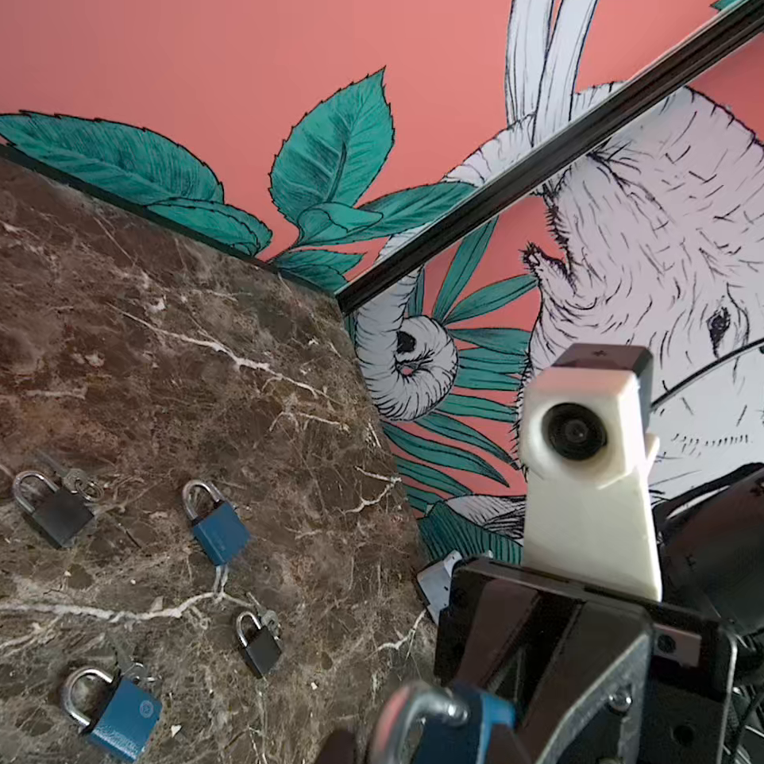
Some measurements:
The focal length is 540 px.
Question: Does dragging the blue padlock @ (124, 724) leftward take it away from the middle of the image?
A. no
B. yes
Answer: B.

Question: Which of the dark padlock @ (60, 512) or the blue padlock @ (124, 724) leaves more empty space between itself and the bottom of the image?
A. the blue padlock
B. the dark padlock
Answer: B.

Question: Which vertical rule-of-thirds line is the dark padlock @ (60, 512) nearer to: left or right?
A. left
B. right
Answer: A.

